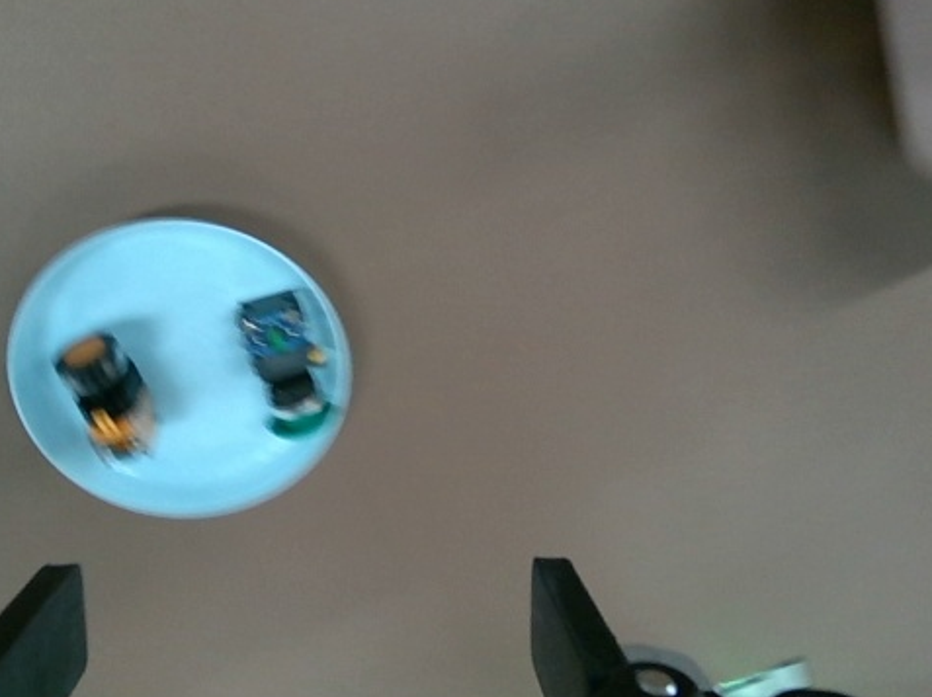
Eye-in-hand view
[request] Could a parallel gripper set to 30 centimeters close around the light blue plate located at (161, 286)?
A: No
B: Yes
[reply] B
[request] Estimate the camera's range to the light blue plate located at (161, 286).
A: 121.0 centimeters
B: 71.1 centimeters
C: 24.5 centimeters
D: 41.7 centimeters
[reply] D
